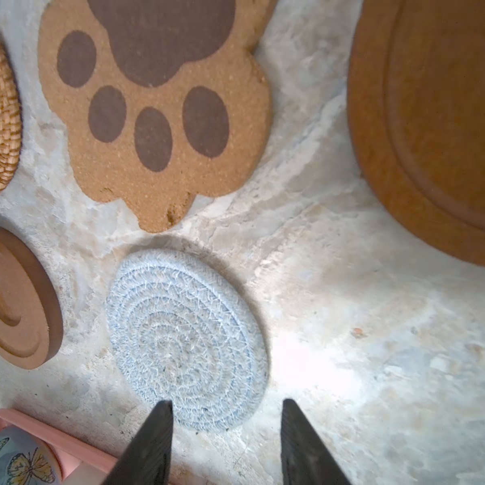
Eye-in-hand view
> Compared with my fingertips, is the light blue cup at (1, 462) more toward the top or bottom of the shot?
bottom
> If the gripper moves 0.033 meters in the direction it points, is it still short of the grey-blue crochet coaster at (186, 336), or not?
yes
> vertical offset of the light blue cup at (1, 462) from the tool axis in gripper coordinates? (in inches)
6.7 inches down
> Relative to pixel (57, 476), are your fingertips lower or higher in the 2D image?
higher
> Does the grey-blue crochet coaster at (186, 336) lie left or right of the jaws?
left
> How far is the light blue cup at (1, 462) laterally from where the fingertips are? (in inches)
7.6 inches to the left
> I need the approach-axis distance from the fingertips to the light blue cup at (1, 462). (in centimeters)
8.1 centimeters
